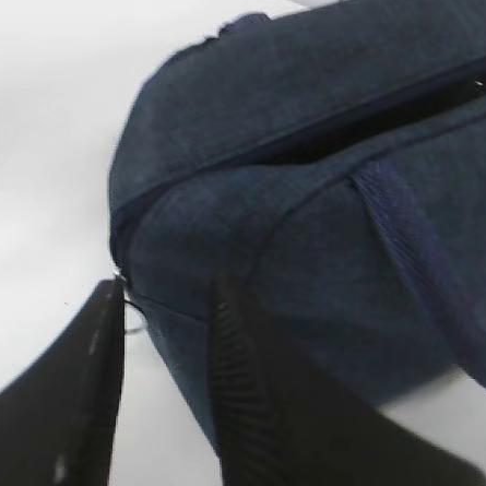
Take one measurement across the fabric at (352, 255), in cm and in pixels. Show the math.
Actual span ≈ 20.0 cm
Edge pixels: (287, 18), (392, 398)
Apparent span = √((392 − 287)² + (398 − 18)²) = 394 px
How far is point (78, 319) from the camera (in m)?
0.098
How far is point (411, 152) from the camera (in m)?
0.190
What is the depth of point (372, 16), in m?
0.243
